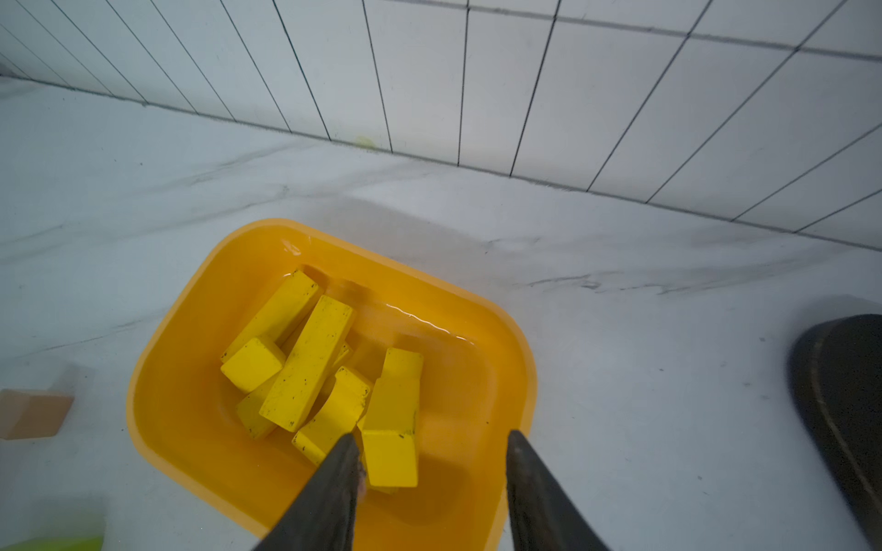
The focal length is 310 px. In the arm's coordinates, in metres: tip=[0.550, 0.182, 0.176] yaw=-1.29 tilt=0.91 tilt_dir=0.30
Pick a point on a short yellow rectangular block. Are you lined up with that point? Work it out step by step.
Short yellow rectangular block: pixel (292, 395)
Going straight down, the gripper lands at: (434, 439)
Offset right in the picture ≈ -0.102 m
Offset up in the picture ≈ 0.025 m
Picture right, in the arm's axes = (cos(yaw), sin(yaw)) = (cos(-1.29), sin(-1.29)) = (0.277, -0.961)
Picture up, in the arm's axes = (-sin(yaw), cos(yaw)) = (0.961, 0.277)
Move = offset right * picture right + offset up * picture up = -0.102 * (0.277, -0.961) + 0.025 * (0.961, 0.277) = (-0.004, 0.105) m
Goal = tip + move = (0.550, 0.182) + (-0.004, 0.105) = (0.546, 0.287) m
Length of the move = sqrt((-0.004)^2 + 0.105^2) = 0.105 m
Lined up (within 0.02 m)? 0.105 >= 0.02, so no
